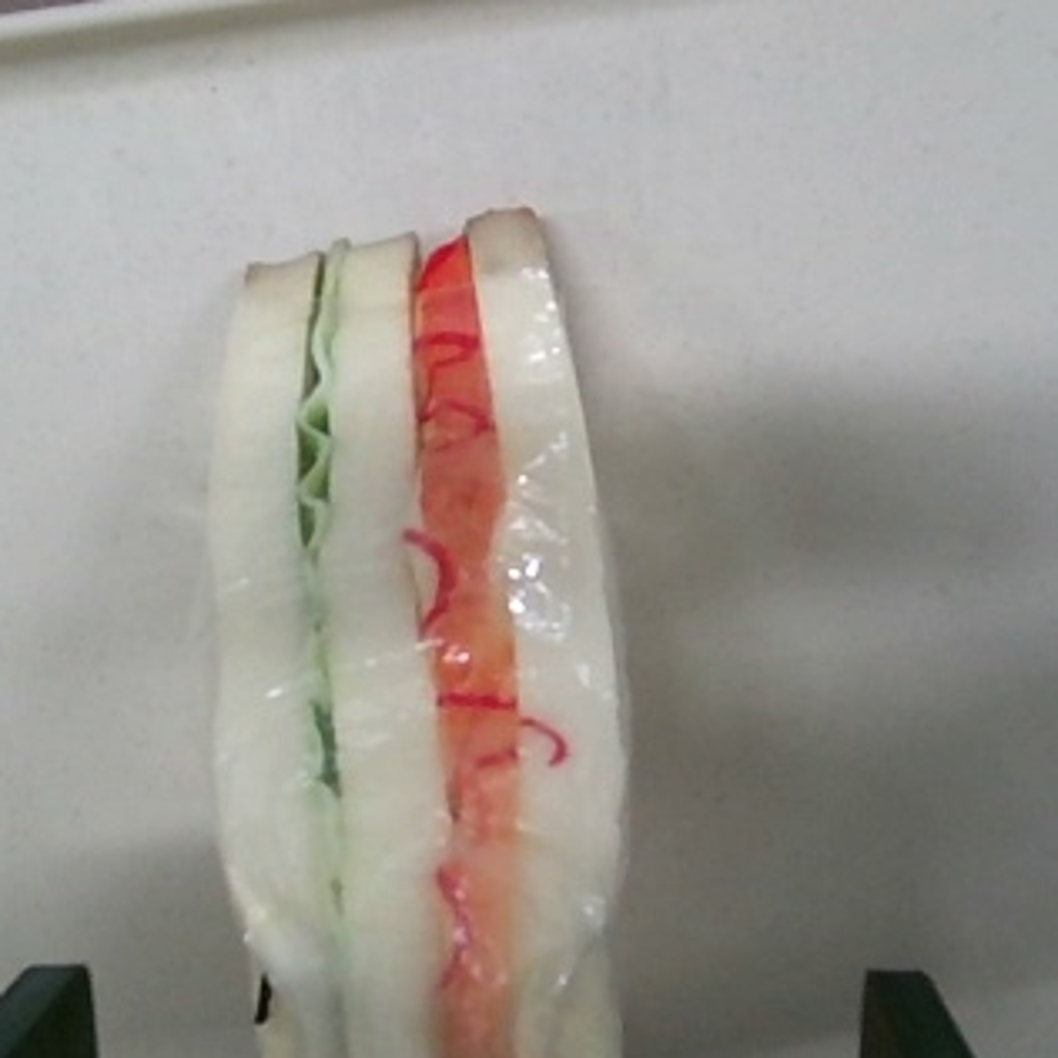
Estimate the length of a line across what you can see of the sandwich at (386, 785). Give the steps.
Real span ≈ 4.6 cm
Edges: (215, 793), (623, 776)
Span in the image = sqrt((623 - 215)^2 + (793 - 776)^2) = 408 px
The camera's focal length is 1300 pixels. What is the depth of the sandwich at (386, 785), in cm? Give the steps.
Distance from the camera = focal length * real span / span in the image = 1300 * 4.6 / 408 = 14.7 cm
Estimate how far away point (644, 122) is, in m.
0.195
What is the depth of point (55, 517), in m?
0.205
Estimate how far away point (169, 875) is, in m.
0.221
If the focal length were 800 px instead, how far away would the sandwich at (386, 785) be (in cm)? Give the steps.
Distance from the camera = focal length * real span / span in the image = 800 * 4.6 / 408 = 9.0 cm
